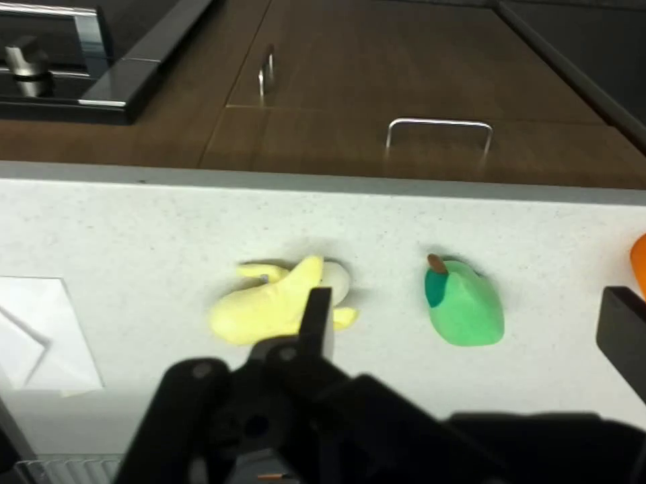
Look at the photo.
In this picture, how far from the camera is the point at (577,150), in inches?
about 19.7 in
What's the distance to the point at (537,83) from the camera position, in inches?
about 26.2 in
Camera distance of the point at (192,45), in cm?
about 74.0 cm
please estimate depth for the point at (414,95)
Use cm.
about 60.9 cm
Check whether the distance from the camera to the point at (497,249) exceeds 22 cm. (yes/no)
yes
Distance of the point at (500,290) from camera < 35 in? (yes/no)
yes
